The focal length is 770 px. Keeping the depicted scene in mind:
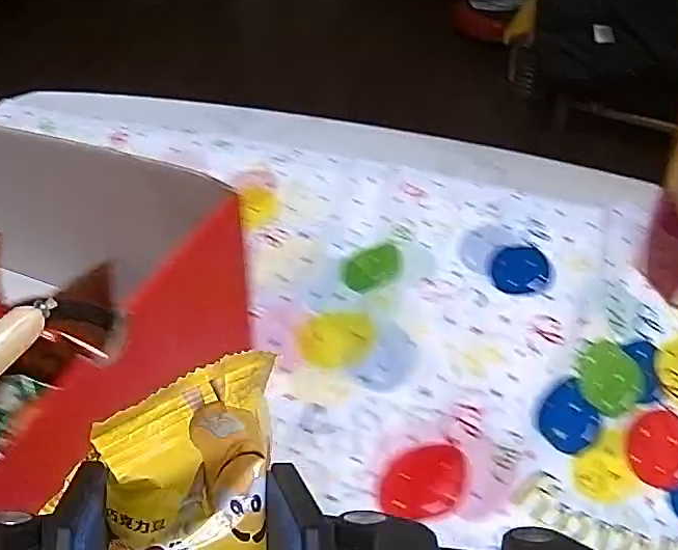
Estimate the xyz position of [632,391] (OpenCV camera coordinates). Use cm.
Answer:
(16.6, 6.3, 41.0)

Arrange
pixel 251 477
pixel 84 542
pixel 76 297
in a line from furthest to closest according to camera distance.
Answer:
pixel 76 297 → pixel 251 477 → pixel 84 542

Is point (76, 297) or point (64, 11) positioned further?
point (64, 11)

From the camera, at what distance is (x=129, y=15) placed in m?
2.722

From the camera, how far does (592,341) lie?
43.6 cm

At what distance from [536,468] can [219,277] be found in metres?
0.181

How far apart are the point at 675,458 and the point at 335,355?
0.195m

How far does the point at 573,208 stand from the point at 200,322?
0.307 m

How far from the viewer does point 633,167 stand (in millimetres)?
1883

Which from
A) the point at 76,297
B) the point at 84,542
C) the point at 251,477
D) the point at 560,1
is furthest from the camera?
the point at 560,1

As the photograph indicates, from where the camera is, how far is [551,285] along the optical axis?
47.6 cm

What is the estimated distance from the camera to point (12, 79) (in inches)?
91.06

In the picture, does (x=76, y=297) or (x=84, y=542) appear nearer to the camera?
(x=84, y=542)

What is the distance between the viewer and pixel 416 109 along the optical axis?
2142mm

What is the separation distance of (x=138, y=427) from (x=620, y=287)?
0.401 metres

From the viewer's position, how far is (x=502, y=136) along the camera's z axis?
6.665 ft

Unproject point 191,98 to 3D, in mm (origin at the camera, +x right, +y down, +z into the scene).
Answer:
(-418, -517, 2197)

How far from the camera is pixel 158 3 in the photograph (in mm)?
2787

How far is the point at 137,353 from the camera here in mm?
307

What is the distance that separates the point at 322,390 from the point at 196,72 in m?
2.080

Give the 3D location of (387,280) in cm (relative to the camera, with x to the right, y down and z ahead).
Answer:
(3.0, 0.3, 47.3)

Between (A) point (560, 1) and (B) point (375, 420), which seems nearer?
(B) point (375, 420)

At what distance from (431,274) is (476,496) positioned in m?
0.161
